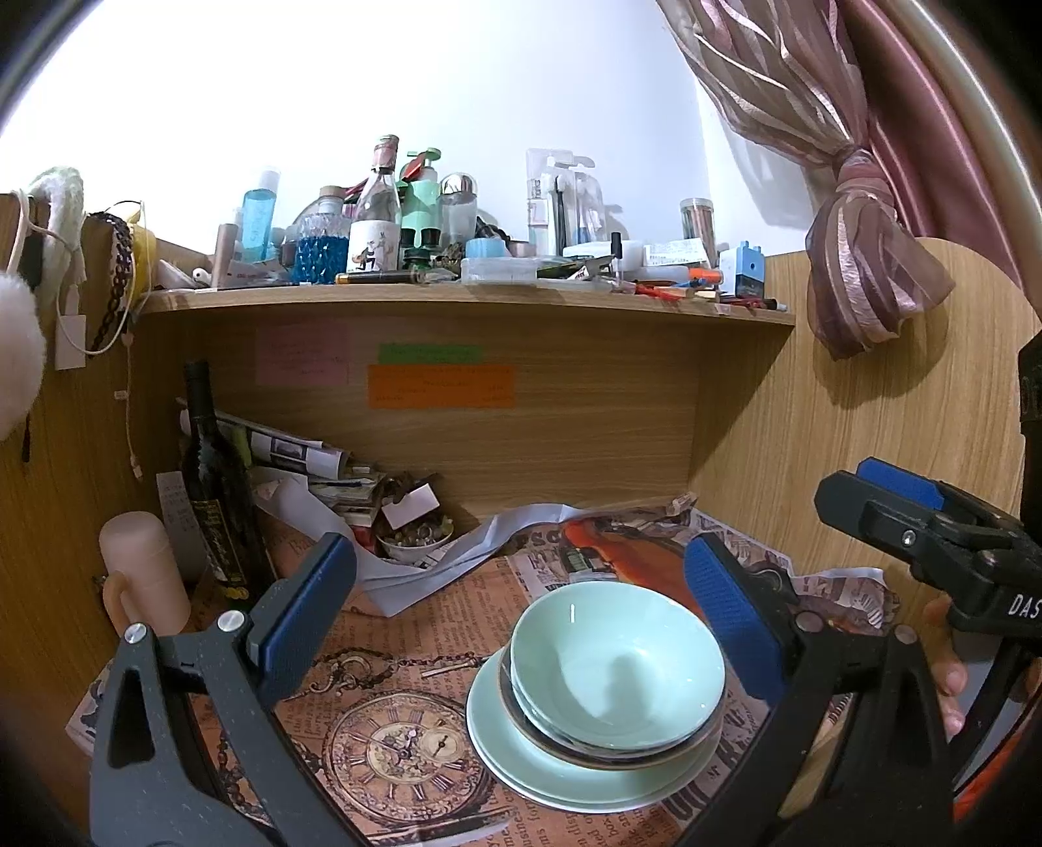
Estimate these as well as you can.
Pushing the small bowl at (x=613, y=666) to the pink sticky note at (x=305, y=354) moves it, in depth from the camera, farther
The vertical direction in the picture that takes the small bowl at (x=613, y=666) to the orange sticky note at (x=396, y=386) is up.
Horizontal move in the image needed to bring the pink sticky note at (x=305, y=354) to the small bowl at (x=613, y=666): right.
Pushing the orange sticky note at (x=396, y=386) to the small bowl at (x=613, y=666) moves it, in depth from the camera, closer
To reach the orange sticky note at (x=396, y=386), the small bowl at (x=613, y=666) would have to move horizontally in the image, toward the left.
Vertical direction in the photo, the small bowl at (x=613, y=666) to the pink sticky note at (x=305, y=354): up.
